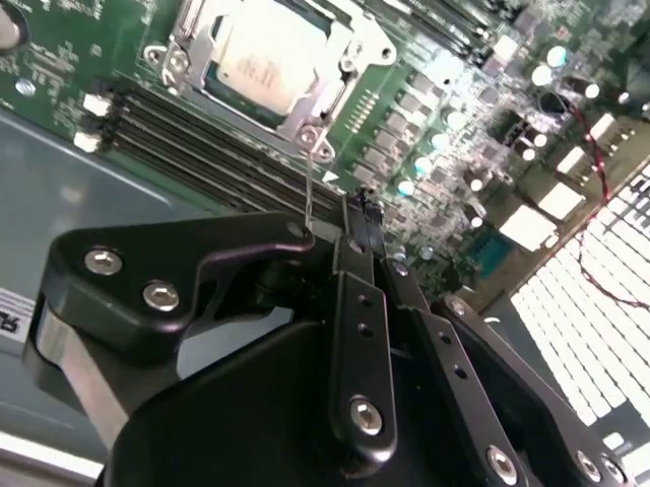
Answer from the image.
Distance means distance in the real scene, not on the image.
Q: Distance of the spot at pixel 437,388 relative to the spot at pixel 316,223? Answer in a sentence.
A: The distance from the spot at pixel 316,223 to the spot at pixel 437,388 is 0.070 m.
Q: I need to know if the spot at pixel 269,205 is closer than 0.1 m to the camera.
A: no
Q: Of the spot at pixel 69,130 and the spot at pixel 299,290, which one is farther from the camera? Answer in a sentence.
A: When the spot at pixel 299,290 and the spot at pixel 69,130 are compared by camera distance, the farther is the spot at pixel 69,130.
